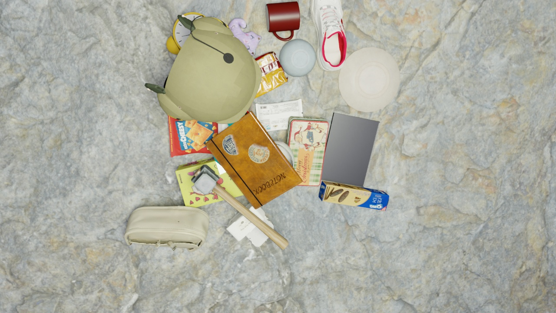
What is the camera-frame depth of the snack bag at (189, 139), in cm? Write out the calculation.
Opposite edges: (168, 131), (218, 131)
Physical size parallel to the image plane: about 13.9 cm
Size in pixels = 218 - 168 = 50 px
Focal length: about 400 px
Depth = focal length * physical size / size in pixels = 400 * 13.9 / 50 = 111.2 cm
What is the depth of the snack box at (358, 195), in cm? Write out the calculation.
Opposite edges: (319, 190), (388, 201)
Physical size parallel to the image plane: about 21.3 cm
Size in pixels = sqrt((388 - 319)^2 + (201 - 190)^2) = 70 px
Depth = focal length * physical size / size in pixels = 400 * 21.3 / 70 = 121.7 cm
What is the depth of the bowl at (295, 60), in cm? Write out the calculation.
Opposite edges: (297, 38), (297, 76)
Physical size parallel to the image plane: about 10.7 cm
Size in pixels = 76 - 38 = 38 px
Depth = focal length * physical size / size in pixels = 400 * 10.7 / 38 = 112.6 cm
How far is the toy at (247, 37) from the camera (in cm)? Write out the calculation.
Opposite edges: (232, 19), (257, 47)
Physical size parallel to the image plane: about 10.0 cm
Size in pixels = sqrt((257 - 232)^2 + (47 - 19)^2) = 38 px
Depth = focal length * physical size / size in pixels = 400 * 10.0 / 38 = 105.3 cm
